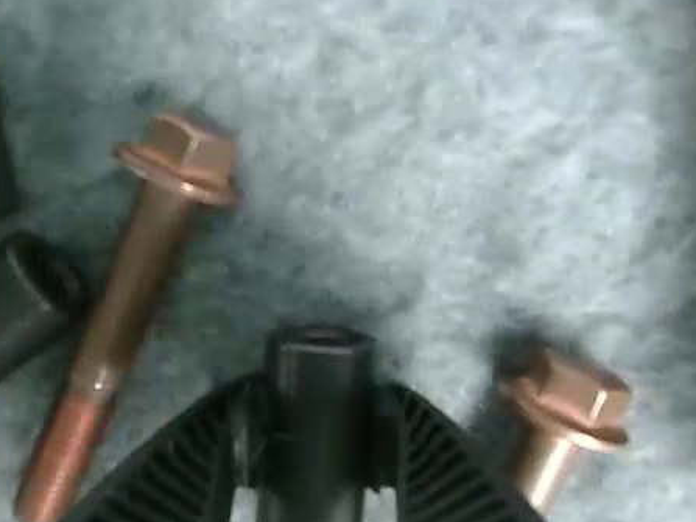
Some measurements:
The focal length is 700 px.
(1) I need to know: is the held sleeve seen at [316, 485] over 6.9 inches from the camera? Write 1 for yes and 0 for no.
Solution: 0
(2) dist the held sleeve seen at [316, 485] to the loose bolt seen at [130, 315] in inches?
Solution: around 1.6 inches
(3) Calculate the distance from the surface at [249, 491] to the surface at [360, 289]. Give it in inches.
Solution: around 1.6 inches
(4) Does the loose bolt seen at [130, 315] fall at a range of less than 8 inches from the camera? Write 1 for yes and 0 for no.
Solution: 1
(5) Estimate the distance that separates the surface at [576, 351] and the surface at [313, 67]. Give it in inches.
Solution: around 2.5 inches
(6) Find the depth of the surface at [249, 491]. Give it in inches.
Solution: around 4.8 inches
